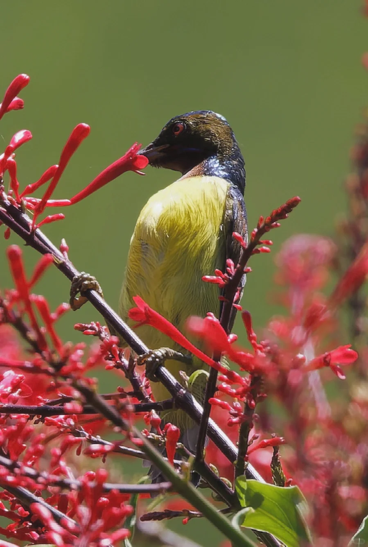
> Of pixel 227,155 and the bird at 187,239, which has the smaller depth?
The bird at 187,239.
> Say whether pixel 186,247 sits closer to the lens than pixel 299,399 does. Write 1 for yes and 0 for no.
0
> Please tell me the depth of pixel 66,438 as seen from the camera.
207 mm.
